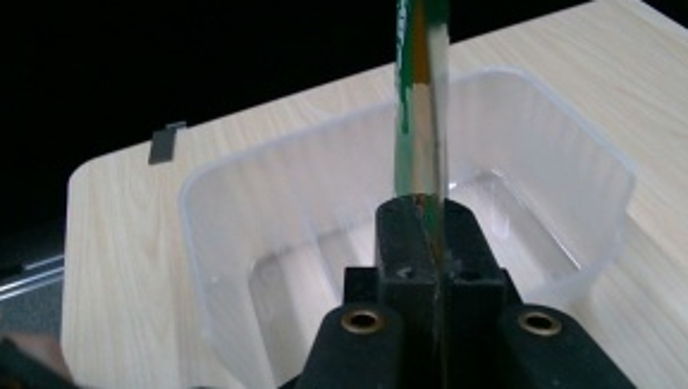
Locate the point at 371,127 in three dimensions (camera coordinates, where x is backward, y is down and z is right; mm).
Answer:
(-344, -44, 18)

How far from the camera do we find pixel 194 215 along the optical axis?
0.311 meters

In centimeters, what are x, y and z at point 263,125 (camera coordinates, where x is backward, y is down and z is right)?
(-49.0, -6.5, -7.4)

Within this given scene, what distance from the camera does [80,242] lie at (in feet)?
1.377

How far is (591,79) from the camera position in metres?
0.465

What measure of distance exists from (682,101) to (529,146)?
0.596 feet

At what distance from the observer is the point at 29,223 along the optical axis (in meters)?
1.067

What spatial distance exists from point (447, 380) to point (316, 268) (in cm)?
29.6

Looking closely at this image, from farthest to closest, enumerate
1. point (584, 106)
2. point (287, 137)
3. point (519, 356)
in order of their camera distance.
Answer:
point (584, 106) → point (287, 137) → point (519, 356)

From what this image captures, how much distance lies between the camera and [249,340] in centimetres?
33.9

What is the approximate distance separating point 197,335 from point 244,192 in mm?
102

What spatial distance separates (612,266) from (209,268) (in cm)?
25.9

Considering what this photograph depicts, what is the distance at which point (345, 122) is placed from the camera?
33.4cm

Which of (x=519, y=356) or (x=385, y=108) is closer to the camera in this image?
(x=519, y=356)

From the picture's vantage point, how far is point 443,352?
0.075 metres

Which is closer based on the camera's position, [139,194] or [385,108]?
[385,108]

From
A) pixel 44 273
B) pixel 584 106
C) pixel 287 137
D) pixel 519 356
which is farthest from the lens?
pixel 44 273

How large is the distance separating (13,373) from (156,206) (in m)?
0.268

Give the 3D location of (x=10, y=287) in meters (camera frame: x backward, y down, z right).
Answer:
(-1.238, 0.217, -0.777)

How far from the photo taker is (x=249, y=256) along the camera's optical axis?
0.372 metres

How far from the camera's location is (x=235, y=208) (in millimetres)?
342

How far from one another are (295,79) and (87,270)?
0.633m
